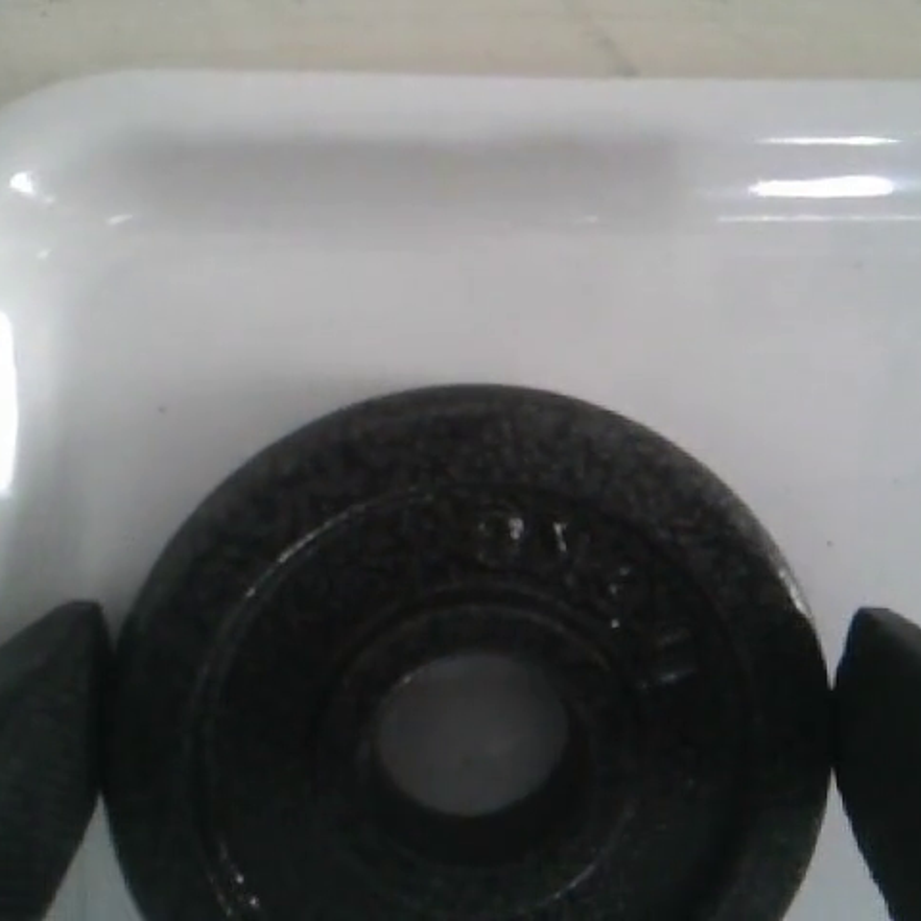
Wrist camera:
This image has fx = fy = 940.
**Question:** do i go right to grab the white tray near column 831, row 283? Reply YES or NO.
**Answer:** YES

